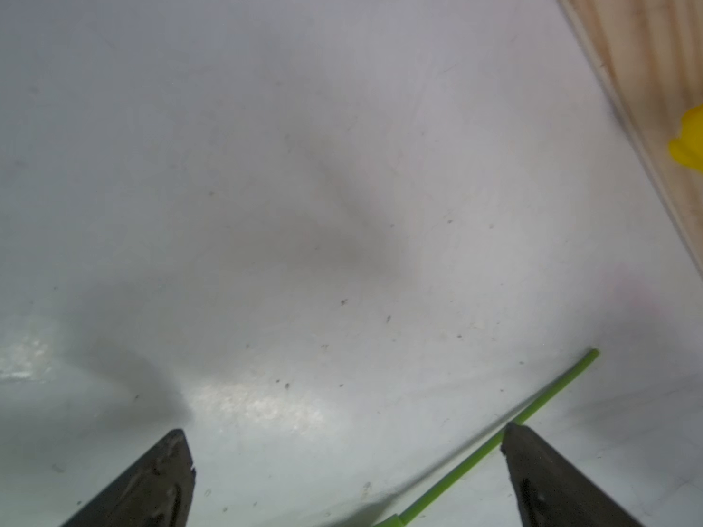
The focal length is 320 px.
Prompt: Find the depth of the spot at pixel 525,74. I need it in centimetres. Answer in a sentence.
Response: From the lens, the spot at pixel 525,74 is about 16.0 centimetres away.

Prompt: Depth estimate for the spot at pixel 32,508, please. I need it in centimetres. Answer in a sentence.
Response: The depth of the spot at pixel 32,508 is 9.1 centimetres.

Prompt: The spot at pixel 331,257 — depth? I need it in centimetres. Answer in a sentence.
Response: In this image, the depth of the spot at pixel 331,257 is roughly 12.5 centimetres.

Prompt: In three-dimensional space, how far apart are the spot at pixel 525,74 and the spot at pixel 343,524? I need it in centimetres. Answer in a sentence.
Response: The straight-line distance between the spot at pixel 525,74 and the spot at pixel 343,524 is 22.4 centimetres.

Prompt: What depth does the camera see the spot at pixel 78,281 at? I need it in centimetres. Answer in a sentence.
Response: The spot at pixel 78,281 appears at a camera distance of 8.6 centimetres.

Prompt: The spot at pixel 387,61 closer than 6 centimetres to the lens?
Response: No

